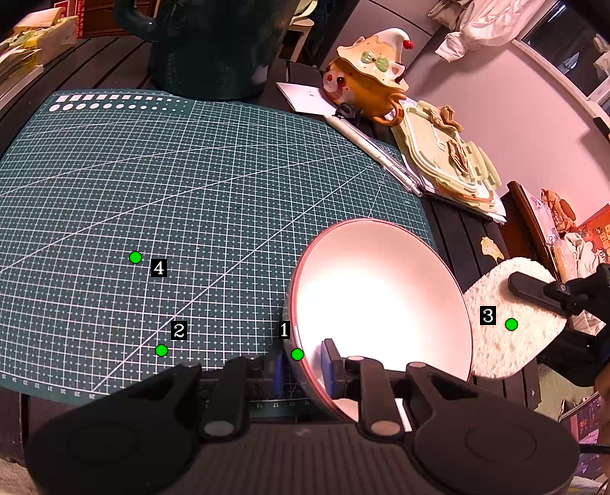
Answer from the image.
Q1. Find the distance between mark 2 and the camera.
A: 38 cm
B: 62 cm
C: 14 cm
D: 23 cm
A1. C

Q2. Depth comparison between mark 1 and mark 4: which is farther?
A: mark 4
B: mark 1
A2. A

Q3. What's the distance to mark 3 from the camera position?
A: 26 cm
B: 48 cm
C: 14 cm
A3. C

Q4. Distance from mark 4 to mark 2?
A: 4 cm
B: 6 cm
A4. B

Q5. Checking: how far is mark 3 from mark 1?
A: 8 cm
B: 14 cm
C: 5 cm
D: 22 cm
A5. B

